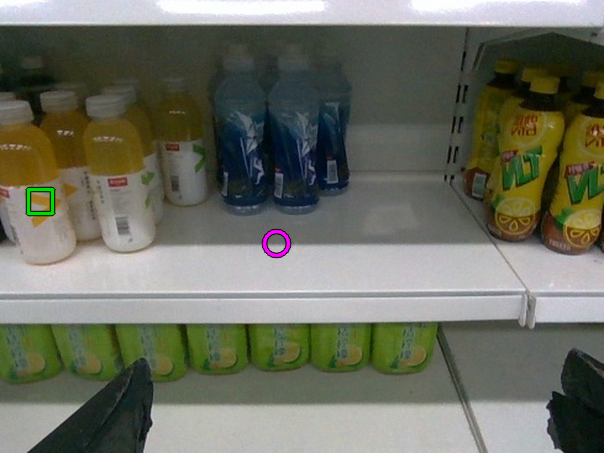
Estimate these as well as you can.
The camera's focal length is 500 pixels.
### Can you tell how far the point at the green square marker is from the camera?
Approx. 55.5 centimetres

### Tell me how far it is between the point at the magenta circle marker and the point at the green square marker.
Approx. 27.7 centimetres

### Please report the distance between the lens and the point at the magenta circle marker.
Approx. 64.1 centimetres

